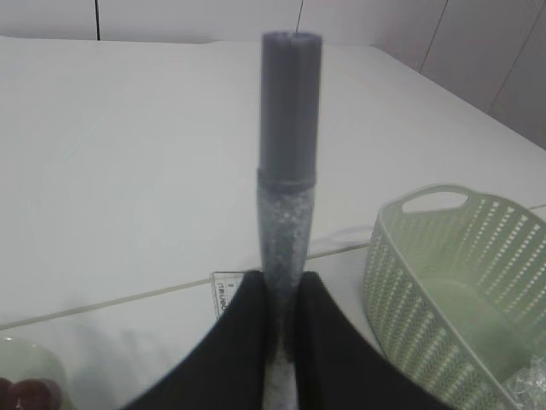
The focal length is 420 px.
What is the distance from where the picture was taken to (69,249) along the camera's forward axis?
0.357m

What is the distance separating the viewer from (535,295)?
1.152 ft

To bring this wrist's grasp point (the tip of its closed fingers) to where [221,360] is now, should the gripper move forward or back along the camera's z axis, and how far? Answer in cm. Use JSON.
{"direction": "back", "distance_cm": 4.5}

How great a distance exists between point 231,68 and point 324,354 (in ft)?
2.365

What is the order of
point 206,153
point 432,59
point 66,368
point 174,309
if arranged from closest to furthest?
point 66,368
point 174,309
point 206,153
point 432,59

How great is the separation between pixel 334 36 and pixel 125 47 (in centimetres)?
46.5

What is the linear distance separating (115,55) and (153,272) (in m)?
0.494

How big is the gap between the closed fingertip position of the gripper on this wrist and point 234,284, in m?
0.244

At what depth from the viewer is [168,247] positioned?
1.240 ft

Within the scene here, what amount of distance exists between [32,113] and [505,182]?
0.624 meters

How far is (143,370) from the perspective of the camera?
11.18 inches

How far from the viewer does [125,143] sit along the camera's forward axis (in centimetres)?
50.3

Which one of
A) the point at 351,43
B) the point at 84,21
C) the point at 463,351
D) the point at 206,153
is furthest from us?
the point at 351,43

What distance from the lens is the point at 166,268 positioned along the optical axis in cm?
35.8

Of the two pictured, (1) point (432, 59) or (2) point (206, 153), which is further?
(1) point (432, 59)

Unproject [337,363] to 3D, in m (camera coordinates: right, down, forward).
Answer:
(0.011, 0.031, 0.075)

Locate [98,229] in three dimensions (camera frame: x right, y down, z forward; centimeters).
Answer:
(-15.8, 3.5, 38.2)

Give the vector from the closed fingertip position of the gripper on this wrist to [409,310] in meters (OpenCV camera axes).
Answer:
(0.086, 0.046, 0.154)

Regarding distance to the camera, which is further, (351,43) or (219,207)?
(351,43)

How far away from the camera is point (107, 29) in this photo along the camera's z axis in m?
0.764

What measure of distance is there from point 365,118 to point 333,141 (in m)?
0.112

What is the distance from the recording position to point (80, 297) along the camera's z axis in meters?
0.321

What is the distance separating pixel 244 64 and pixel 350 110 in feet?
0.739

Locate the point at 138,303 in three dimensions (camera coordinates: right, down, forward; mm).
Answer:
(-104, 87, 325)

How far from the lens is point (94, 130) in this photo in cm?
51.4

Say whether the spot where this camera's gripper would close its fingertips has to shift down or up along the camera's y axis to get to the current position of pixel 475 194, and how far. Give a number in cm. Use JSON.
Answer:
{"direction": "up", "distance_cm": 2.9}
